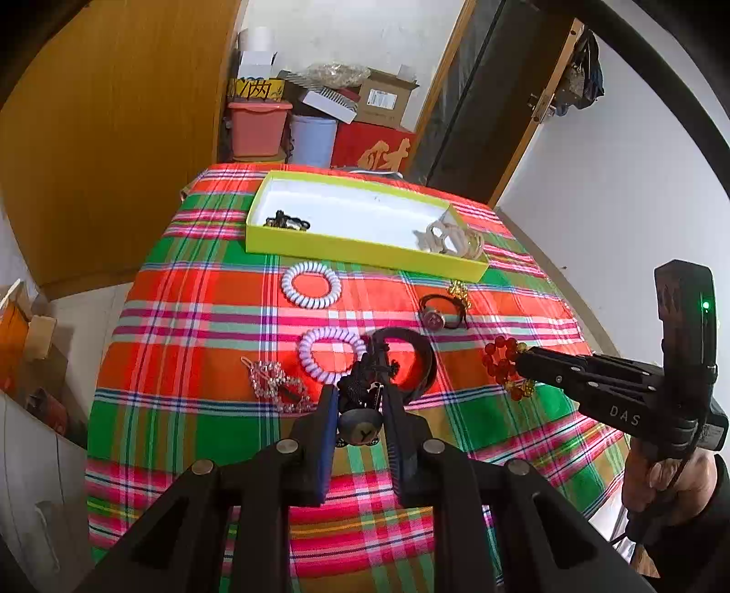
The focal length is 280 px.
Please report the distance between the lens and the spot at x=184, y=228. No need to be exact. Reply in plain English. Looks like 264 mm.
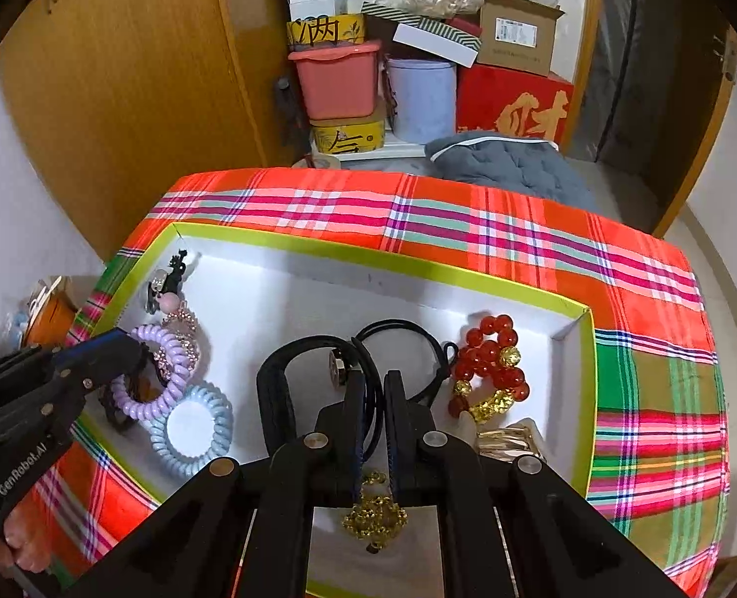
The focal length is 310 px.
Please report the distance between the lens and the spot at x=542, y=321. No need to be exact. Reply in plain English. Looks like 144 mm.
